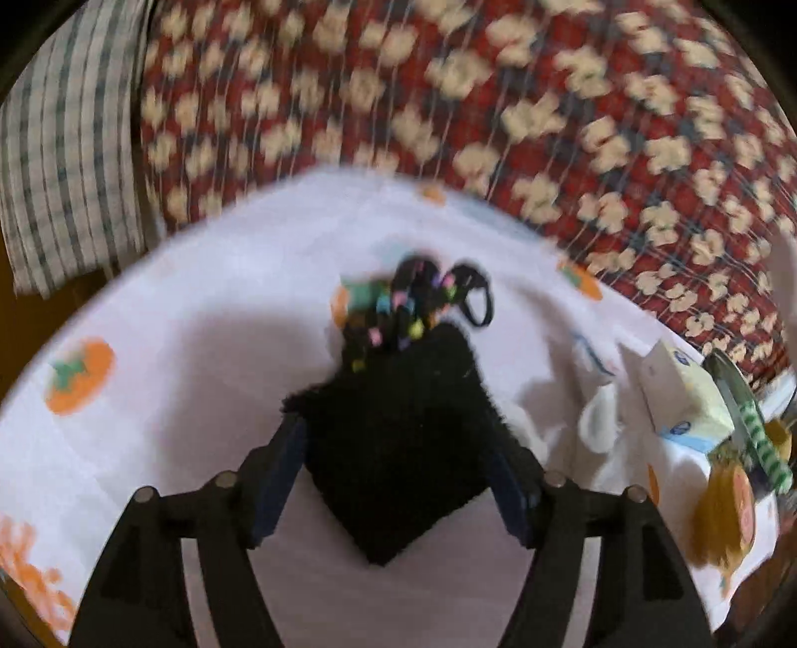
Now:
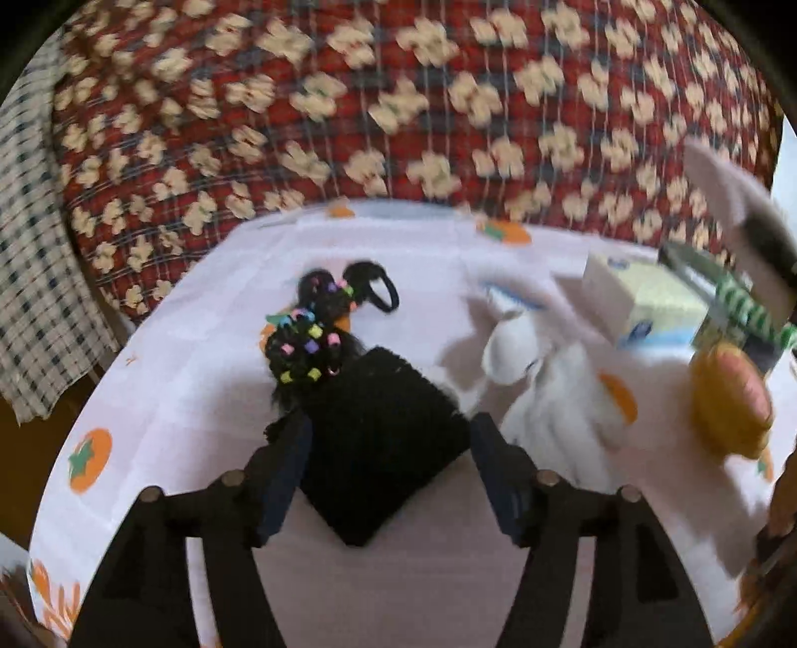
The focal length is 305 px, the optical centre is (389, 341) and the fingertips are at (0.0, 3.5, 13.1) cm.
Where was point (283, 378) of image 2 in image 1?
[354, 365]
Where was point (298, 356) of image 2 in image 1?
[383, 350]
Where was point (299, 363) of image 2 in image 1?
[380, 356]
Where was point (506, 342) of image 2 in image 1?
[607, 410]
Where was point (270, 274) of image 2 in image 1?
[353, 233]
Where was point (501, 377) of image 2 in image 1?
[595, 444]
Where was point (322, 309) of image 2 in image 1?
[422, 304]
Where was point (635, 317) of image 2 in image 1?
[683, 416]
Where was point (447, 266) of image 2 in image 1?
[528, 295]
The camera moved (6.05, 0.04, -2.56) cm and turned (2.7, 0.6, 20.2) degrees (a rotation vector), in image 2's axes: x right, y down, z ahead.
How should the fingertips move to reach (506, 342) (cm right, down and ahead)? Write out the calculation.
Match in image 1: (607, 410)
Lens distortion: too large to triangulate
Depth: about 16.6 cm
Right of the camera: about 6.7 cm
Down from the camera: about 0.1 cm
Offset = (right, down, depth) - fingertips = (6.7, 0.1, 16.6) - (0.0, 3.5, 13.1) = (6.7, -3.4, 3.5) cm
Between the fingers? no
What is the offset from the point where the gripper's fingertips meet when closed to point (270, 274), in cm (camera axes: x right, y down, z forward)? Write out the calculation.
Match in image 1: (353, 233)
Lens distortion: too large to triangulate
Depth: about 32.1 cm
Right of the camera: about -13.5 cm
Down from the camera: about -7.5 cm
Offset = (right, down, depth) - fingertips = (-13.5, -7.5, 32.1) - (0.0, 3.5, 13.1) = (-13.5, -11.0, 19.0) cm
Between the fingers? no
